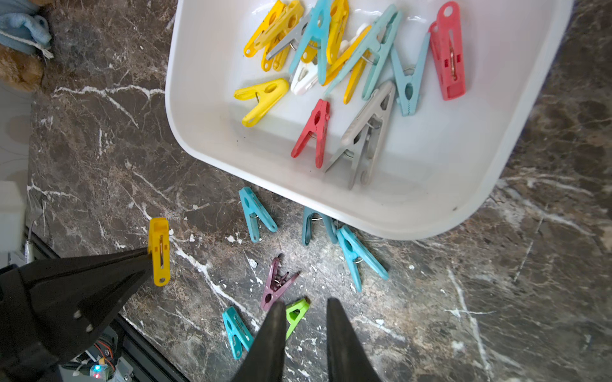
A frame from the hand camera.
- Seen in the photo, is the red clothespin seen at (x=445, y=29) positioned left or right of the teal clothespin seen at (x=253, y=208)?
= right
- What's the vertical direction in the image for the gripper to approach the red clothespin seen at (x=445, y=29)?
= up
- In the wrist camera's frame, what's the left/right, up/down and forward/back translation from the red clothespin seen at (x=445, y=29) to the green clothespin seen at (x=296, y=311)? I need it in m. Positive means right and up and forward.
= (-0.102, -0.221, 0.088)
